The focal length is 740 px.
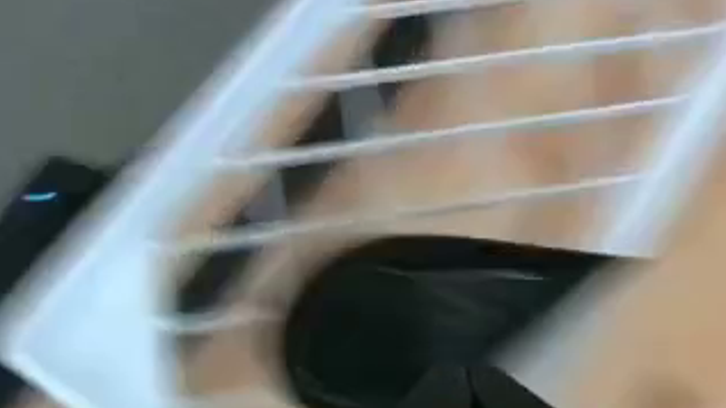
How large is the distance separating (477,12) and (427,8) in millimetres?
29

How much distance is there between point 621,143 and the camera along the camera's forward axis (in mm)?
399

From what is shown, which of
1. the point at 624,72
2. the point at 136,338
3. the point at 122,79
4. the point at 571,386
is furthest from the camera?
the point at 122,79

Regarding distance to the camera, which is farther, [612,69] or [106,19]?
[106,19]

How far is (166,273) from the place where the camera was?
23.2cm

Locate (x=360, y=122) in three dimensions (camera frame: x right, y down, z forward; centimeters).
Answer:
(0.0, -4.2, 40.2)

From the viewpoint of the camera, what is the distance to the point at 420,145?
0.398 m

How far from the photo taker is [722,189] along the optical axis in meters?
0.390

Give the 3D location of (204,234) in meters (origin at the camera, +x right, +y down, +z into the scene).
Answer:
(-0.050, 0.010, 0.238)

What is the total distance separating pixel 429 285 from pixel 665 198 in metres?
0.088

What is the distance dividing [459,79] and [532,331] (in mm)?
242

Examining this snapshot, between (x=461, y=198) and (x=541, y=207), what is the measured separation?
0.042 meters

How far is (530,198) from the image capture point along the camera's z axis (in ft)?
1.275

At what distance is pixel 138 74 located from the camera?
4.373 feet

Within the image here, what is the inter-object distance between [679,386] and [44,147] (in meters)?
1.178

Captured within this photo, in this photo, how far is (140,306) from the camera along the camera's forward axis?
0.740 ft

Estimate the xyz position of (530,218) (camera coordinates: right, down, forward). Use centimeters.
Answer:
(8.8, 0.8, 38.4)

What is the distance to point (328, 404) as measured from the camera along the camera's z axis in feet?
0.614

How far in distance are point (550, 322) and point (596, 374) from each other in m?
0.184

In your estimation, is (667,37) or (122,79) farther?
(122,79)

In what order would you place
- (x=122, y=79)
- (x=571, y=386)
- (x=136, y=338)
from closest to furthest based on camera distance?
(x=136, y=338) < (x=571, y=386) < (x=122, y=79)

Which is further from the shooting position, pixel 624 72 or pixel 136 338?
pixel 624 72

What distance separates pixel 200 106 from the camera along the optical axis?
240 millimetres
